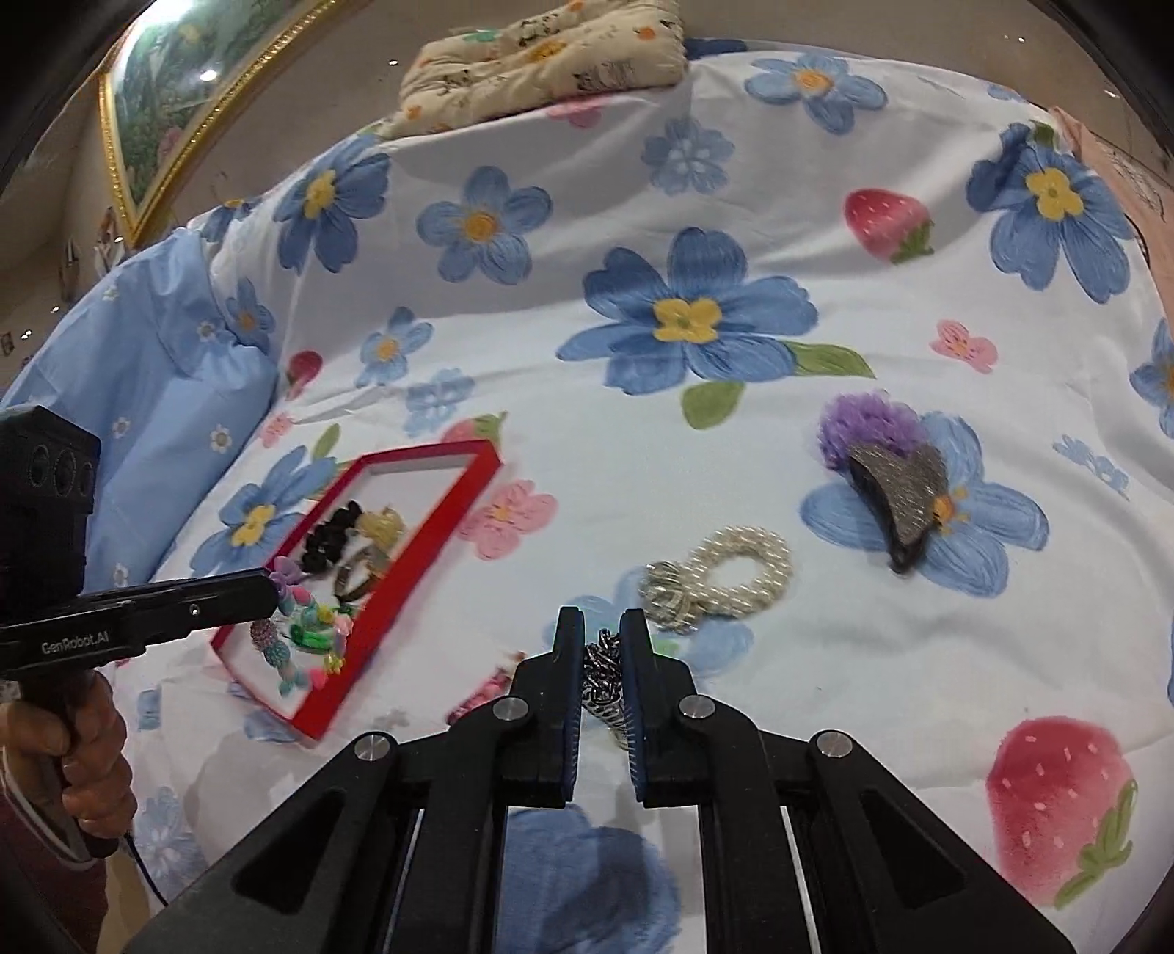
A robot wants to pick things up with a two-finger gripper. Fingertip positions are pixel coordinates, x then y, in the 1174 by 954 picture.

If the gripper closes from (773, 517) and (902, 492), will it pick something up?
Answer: No

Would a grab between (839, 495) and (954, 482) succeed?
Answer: Yes

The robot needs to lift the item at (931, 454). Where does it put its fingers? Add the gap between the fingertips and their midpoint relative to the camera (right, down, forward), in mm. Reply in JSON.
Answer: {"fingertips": [[831, 470], [944, 454]], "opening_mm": 90, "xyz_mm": [196, -28, 254]}

